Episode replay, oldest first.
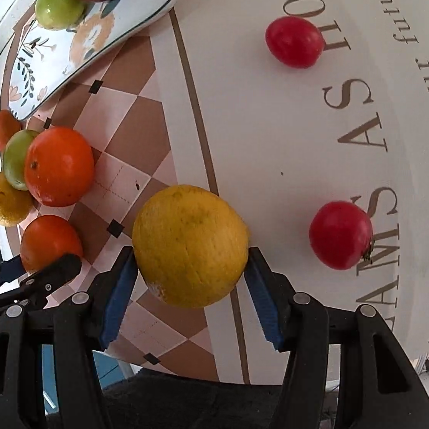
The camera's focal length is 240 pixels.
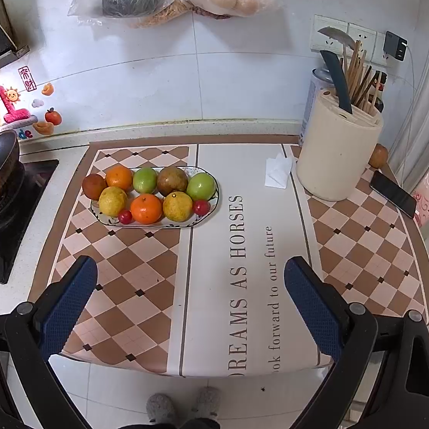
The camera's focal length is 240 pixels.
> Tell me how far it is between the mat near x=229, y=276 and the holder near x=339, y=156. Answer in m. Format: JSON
{"answer_m": 0.299}
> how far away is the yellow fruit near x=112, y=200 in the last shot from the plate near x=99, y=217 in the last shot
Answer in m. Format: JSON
{"answer_m": 0.058}
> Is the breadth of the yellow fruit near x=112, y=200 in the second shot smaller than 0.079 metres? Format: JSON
{"answer": true}
